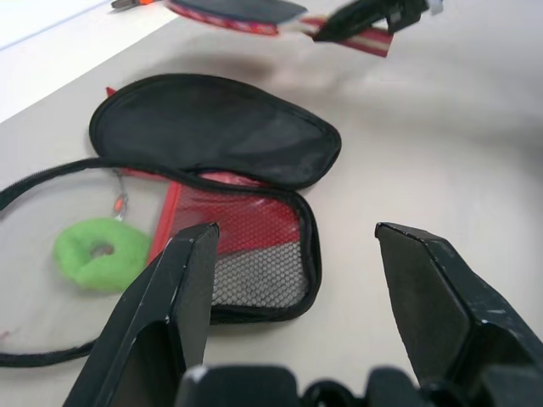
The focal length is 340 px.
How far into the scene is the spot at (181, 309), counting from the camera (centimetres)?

Its depth is about 6.3cm.

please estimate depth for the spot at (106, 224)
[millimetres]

The camera is 212mm from the spot at (106, 224).

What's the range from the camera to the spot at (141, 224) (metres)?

0.224m.

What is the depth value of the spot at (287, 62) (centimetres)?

Around 40.2cm.

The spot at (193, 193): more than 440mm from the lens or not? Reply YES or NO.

NO

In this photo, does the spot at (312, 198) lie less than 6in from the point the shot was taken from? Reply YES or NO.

NO

